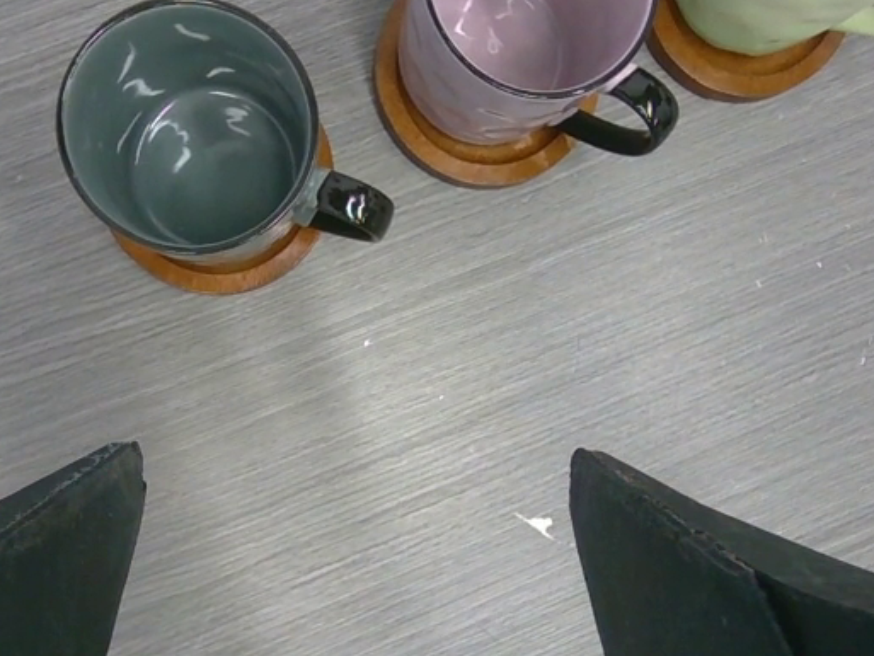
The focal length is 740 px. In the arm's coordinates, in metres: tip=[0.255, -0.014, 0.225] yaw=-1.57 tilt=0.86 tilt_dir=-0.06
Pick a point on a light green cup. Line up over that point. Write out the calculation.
Light green cup: at (760, 4)
Where the gripper would land: (328, 403)
Error right in the image ≈ 0.179 m
Error up in the image ≈ 0.170 m
Image right, in the arm's axes = (cos(yaw), sin(yaw)) = (cos(-1.57), sin(-1.57)) = (0.001, -1.000)
Image up, in the arm's axes = (-sin(yaw), cos(yaw)) = (1.000, 0.001)
Move = error right * image right + error up * image up = 0.179 * (0.001, -1.000) + 0.170 * (1.000, 0.001) = (0.170, -0.179) m
Goal = tip + move = (0.255, -0.014) + (0.170, -0.179) = (0.425, -0.193) m
Distance to move = sqrt(0.170^2 + (-0.179)^2) = 0.247 m
Already lined up (within 0.02 m)? 0.247 >= 0.02, so no
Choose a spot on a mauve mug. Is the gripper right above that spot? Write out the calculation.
Mauve mug: at (523, 26)
Where the gripper would land: (328, 403)
Error right in the image ≈ 0.091 m
Error up in the image ≈ 0.179 m
Image right, in the arm's axes = (cos(yaw), sin(yaw)) = (cos(-1.57), sin(-1.57)) = (0.001, -1.000)
Image up, in the arm's axes = (-sin(yaw), cos(yaw)) = (1.000, 0.001)
Move = error right * image right + error up * image up = 0.091 * (0.001, -1.000) + 0.179 * (1.000, 0.001) = (0.179, -0.091) m
Goal = tip + move = (0.255, -0.014) + (0.179, -0.091) = (0.434, -0.105) m
Distance to move = sqrt(0.179^2 + (-0.091)^2) = 0.201 m
Lined up (within 0.02 m)? 0.201 >= 0.02, so no
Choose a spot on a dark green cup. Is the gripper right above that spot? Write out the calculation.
Dark green cup: at (188, 120)
Where the gripper would land: (328, 403)
Error right in the image ≈ -0.064 m
Error up in the image ≈ 0.129 m
Image right, in the arm's axes = (cos(yaw), sin(yaw)) = (cos(-1.57), sin(-1.57)) = (0.001, -1.000)
Image up, in the arm's axes = (-sin(yaw), cos(yaw)) = (1.000, 0.001)
Move = error right * image right + error up * image up = -0.064 * (0.001, -1.000) + 0.129 * (1.000, 0.001) = (0.129, 0.064) m
Goal = tip + move = (0.255, -0.014) + (0.129, 0.064) = (0.384, 0.050) m
Distance to move = sqrt(0.129^2 + 0.064^2) = 0.144 m
Lined up (within 0.02 m)? 0.144 >= 0.02, so no
